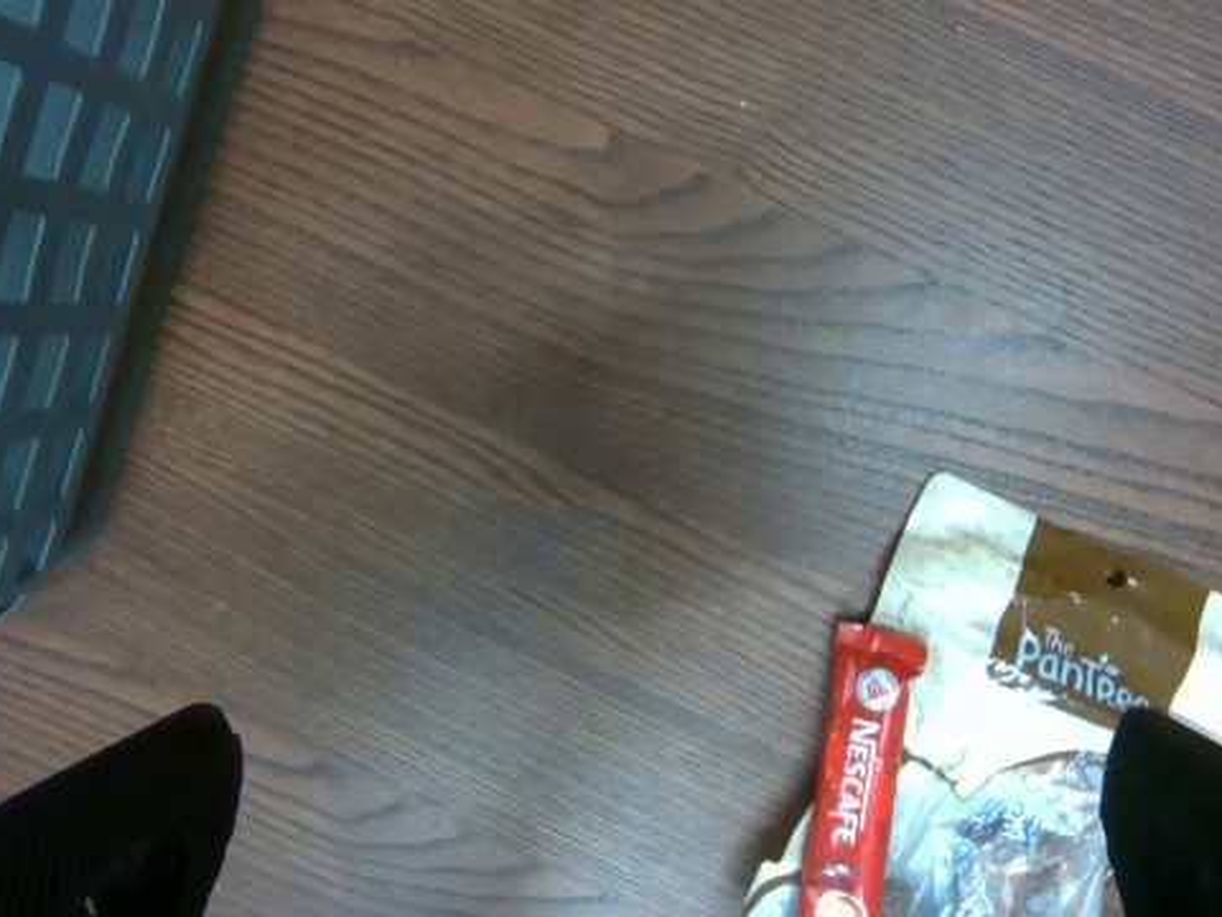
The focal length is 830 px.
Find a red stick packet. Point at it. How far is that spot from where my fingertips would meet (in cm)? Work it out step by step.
Where the fingertips would meet: pixel (654, 753), depth: about 9.5 cm
Red stick packet: pixel (877, 653), depth: about 30.7 cm
Forward = object depth - fingertip depth = 30.7 - 9.5 = 21.2 cm
Right of the fingertips: about 8.0 cm
Down from the fingertips: about 3.8 cm
Distance = sqrt(forward^2 + right^2 + down^2) = sqrt(21.2^2 + 8.0^2 + 3.8^2) = 23.0 cm
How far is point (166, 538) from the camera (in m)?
0.342
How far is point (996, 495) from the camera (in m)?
0.315
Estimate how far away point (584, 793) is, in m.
0.343
